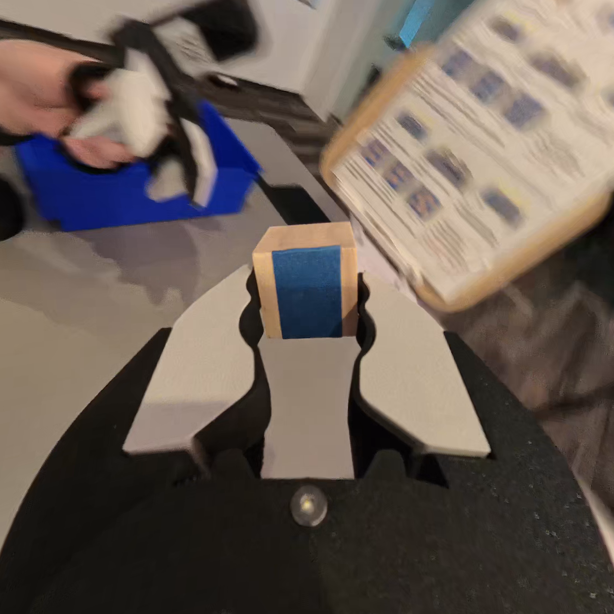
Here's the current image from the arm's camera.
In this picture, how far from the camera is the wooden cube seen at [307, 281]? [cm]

11.5 cm.

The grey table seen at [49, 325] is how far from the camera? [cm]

33.2 cm.

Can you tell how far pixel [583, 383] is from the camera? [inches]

80.7 in.

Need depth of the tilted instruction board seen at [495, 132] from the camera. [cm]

36.4 cm.

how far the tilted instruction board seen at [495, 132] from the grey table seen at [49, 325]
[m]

0.569 m.

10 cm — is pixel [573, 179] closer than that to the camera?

No.

